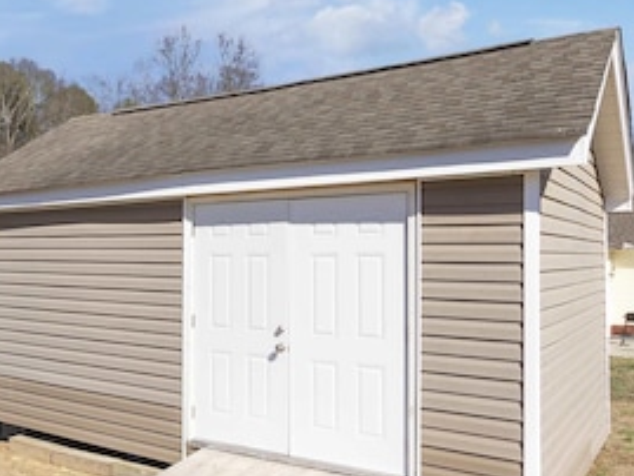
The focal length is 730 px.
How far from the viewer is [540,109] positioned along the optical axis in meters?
5.17

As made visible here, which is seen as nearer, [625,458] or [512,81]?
[512,81]

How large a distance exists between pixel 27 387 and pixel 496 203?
4968 mm

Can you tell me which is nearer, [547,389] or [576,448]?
[547,389]

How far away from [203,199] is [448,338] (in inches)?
90.5

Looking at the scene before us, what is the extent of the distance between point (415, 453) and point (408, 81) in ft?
10.5

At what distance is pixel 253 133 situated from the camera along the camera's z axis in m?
6.41

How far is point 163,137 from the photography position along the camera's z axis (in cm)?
711

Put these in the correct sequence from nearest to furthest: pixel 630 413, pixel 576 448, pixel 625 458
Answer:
pixel 576 448 → pixel 625 458 → pixel 630 413

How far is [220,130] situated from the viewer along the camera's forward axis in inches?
266

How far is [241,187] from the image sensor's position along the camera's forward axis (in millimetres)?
5807

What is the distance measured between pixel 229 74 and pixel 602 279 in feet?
88.7

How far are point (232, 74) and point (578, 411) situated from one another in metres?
28.6

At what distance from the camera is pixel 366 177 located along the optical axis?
211 inches

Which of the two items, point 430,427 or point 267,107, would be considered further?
point 267,107

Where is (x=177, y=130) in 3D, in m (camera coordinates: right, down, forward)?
(-1.41, -1.08, 7.23)

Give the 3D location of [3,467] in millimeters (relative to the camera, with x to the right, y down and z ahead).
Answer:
(-3045, 2258, 6671)

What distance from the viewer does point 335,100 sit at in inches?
267

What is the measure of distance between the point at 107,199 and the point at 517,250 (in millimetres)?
3509

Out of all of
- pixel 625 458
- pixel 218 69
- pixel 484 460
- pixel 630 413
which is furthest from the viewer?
pixel 218 69

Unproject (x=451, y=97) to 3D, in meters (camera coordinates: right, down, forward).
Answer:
(0.97, -1.07, 5.91)

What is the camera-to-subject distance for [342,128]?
5.88m

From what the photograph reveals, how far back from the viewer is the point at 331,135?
5786 mm
